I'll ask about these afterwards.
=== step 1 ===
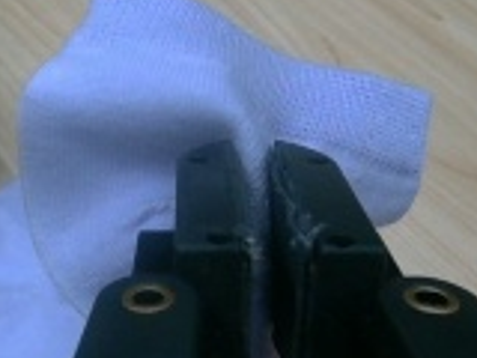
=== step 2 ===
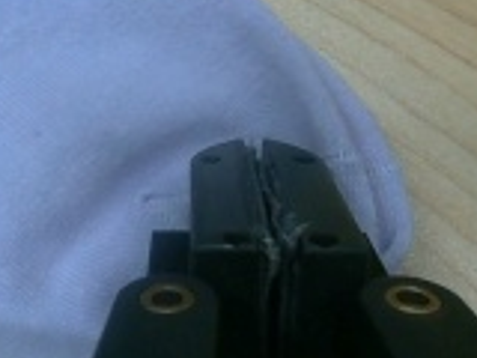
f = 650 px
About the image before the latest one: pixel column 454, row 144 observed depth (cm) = 28.5
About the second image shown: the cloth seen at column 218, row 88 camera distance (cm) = 10.1
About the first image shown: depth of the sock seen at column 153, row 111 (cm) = 9.2
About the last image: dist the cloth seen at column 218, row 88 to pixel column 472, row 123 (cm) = 5.3
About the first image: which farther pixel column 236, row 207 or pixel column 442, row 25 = pixel column 442, row 25
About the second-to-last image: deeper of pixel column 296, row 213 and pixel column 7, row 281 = pixel column 7, row 281
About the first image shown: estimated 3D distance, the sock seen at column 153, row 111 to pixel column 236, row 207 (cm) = 2.1
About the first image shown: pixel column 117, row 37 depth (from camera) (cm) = 9.4
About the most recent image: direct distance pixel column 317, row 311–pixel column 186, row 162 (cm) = 3.4
